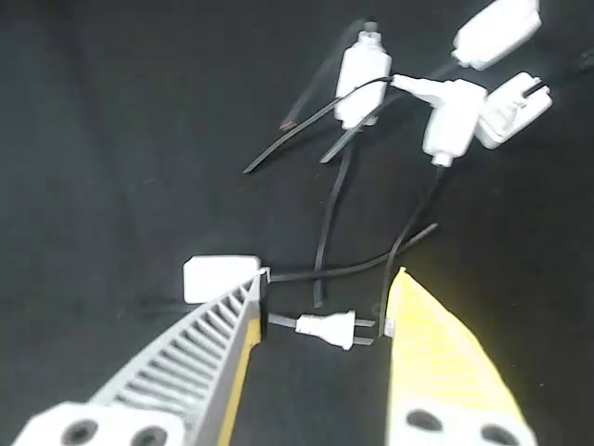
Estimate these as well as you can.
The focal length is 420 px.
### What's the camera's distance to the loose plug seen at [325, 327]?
11.8 in.

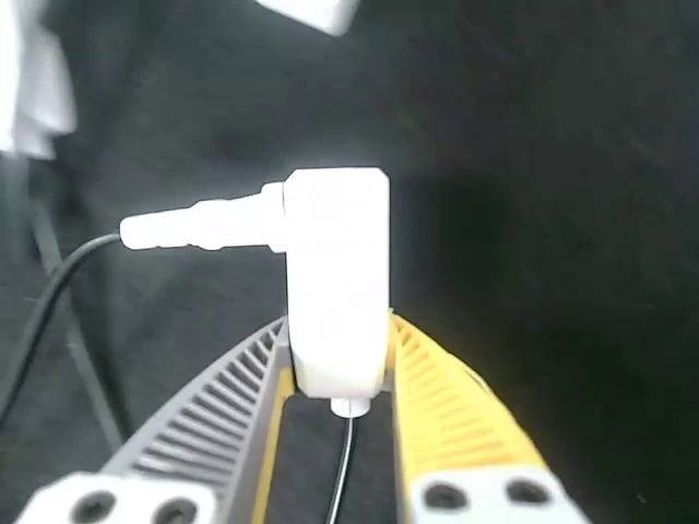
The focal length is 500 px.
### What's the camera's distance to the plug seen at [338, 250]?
4.3 in.

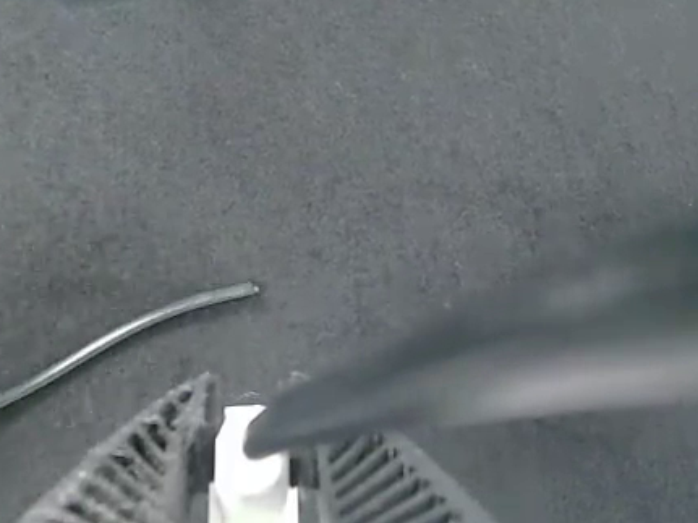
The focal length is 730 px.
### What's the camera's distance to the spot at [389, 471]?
4.0 in.

